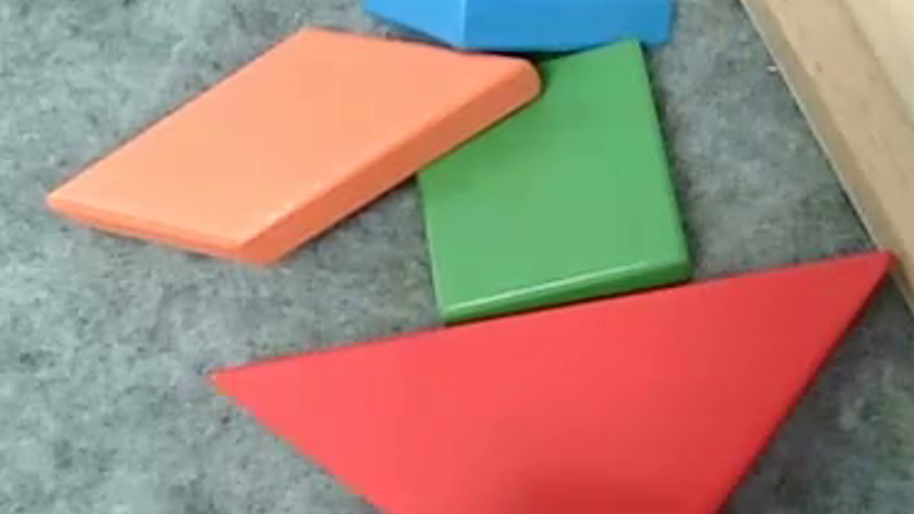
Tell me how far it is between the red triangle at x=578, y=434 and the green square at x=551, y=212. Use centimeters. Digits only.
3.4
How wide does the hand have to open to take the green square? Use centimeters. Digits only.
3.6
